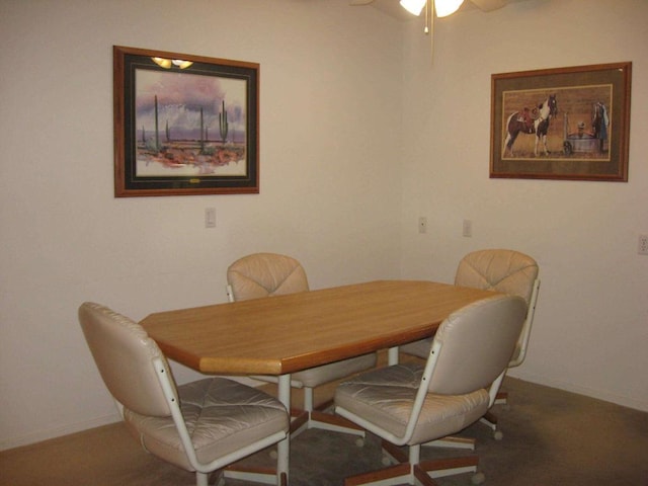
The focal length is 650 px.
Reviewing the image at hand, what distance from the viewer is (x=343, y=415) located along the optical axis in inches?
112

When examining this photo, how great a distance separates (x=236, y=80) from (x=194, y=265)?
1.17 meters

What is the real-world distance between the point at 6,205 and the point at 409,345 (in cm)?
228

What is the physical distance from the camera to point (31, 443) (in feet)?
11.0

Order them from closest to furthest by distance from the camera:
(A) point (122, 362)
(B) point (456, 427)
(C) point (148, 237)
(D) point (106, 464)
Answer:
(A) point (122, 362), (B) point (456, 427), (D) point (106, 464), (C) point (148, 237)

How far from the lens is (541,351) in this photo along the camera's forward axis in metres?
4.45

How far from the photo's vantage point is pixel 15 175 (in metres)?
3.23

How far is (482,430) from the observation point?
3.63 meters

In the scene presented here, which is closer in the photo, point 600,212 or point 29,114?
point 29,114

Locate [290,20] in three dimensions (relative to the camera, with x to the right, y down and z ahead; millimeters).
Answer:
(-224, -1471, 4332)

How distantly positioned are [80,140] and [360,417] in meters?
2.04

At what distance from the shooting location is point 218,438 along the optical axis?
7.71 ft

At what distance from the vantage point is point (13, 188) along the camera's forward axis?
3230 mm

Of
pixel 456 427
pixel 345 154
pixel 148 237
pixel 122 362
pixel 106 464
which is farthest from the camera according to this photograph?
pixel 345 154

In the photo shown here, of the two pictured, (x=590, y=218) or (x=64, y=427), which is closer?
(x=64, y=427)

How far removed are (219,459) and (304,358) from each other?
47 cm

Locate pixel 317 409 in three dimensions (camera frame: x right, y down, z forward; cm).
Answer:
(-4, 95, 375)

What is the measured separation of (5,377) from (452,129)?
11.1 ft

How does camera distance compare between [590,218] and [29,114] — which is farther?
[590,218]

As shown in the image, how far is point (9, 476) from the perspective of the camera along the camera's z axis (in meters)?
3.02

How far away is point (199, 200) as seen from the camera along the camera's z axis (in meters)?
3.97

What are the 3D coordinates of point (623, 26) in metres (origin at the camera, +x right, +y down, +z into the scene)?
(1.80, -1.30, 3.95)

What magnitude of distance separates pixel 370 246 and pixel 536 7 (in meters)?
2.04
